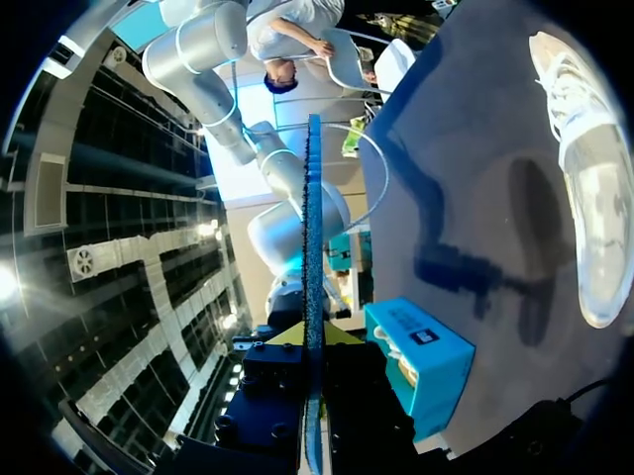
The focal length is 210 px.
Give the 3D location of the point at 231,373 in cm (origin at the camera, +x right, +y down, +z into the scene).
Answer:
(-256.6, 401.8, 513.1)

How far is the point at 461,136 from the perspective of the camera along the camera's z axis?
28.2 cm

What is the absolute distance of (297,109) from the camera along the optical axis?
64.56 inches

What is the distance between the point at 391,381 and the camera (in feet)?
1.904

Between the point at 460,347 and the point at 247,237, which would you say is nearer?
the point at 460,347

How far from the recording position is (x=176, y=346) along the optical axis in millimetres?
3601

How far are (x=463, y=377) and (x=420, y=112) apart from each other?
23.78 inches

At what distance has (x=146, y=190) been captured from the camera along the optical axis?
131.68 inches

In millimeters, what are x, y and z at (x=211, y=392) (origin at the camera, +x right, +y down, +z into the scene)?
(-2911, 4217, 4226)

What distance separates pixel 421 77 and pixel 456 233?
366mm

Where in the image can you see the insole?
[314, 248]

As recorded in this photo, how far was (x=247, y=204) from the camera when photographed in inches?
85.34

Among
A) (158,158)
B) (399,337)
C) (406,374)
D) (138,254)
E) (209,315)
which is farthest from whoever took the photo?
(209,315)

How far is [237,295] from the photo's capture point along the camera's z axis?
21.266ft

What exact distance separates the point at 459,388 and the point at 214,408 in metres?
6.129

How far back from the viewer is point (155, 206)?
3567 mm

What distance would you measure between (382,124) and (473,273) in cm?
54.8

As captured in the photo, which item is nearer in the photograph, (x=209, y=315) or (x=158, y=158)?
(x=158, y=158)
